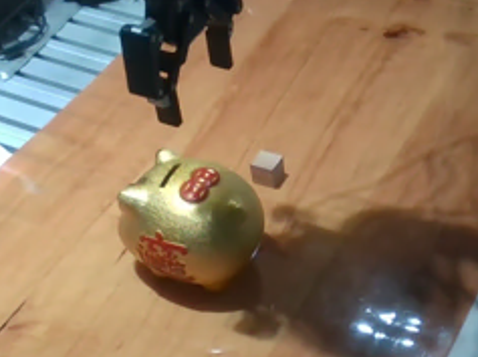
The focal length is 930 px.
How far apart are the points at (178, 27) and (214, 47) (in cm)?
9.4
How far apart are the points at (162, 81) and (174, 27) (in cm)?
4.5
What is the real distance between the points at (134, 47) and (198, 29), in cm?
7.6
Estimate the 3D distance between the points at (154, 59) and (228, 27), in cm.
11.7
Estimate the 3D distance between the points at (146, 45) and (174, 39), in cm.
4.3
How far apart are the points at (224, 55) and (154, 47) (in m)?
0.128
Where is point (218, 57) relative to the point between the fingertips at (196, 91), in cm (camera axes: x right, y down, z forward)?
1.8, -3.5, 1.7
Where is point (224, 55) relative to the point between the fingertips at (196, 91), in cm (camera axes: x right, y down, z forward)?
2.4, -3.6, 1.2
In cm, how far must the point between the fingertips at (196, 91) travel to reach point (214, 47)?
4.7
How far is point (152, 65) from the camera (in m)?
0.737
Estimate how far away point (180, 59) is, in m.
0.764
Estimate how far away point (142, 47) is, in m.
0.726
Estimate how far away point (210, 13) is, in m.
0.781
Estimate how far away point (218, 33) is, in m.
0.835
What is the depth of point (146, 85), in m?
0.757
